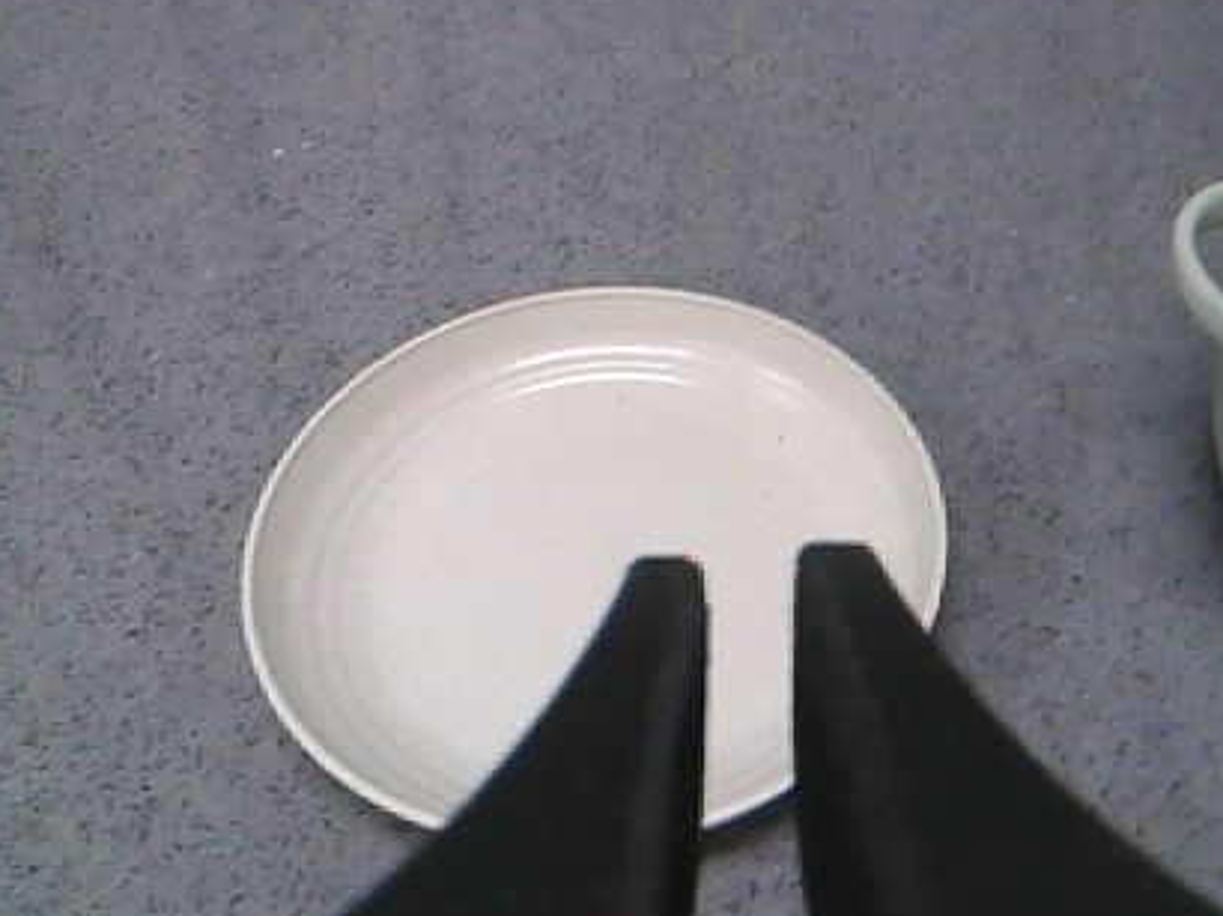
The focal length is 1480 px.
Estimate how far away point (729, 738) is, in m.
0.39
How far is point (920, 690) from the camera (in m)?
0.09
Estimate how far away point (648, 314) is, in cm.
49.1
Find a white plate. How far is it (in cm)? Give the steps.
Position in the image: (451, 526)
Endpoints: (245, 560), (943, 553)
Apparent size = sqrt((943 - 245)^2 + (560 - 553)^2) = 698 px
Real size ≈ 19.3 cm
Depth = focal length * real size / apparent size = 1480 * 19.3 / 698 = 40.9 cm
